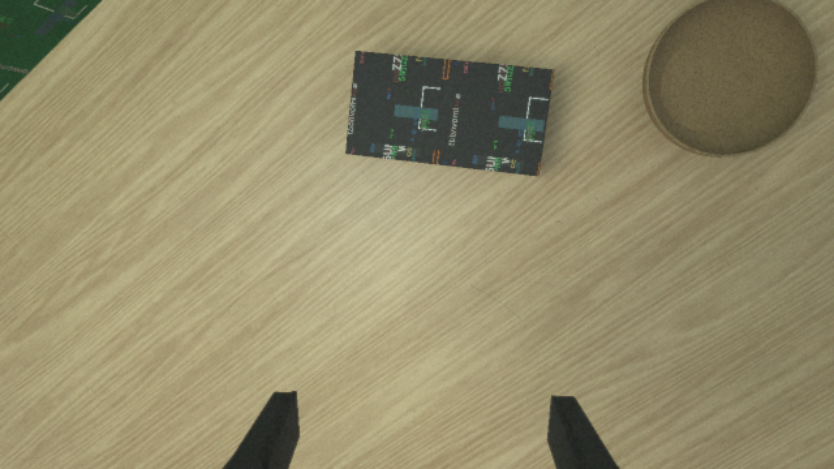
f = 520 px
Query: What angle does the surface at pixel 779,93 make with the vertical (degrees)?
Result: about 40 degrees
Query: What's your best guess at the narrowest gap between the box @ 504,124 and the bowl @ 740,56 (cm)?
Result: about 5.3 cm
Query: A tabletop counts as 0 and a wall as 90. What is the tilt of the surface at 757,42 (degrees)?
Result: about 40 degrees
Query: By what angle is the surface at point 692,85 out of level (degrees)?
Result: about 0 degrees
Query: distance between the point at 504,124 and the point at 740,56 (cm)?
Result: about 15.6 cm
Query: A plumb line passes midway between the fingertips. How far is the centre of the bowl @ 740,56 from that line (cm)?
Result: about 20.2 cm
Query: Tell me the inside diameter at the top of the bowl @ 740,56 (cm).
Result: about 8.9 cm
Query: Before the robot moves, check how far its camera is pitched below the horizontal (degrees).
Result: about 80 degrees
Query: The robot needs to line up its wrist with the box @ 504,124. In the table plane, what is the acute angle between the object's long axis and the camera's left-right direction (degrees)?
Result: about 7 degrees
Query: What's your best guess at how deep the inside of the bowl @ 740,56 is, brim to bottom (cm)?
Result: about 2.9 cm
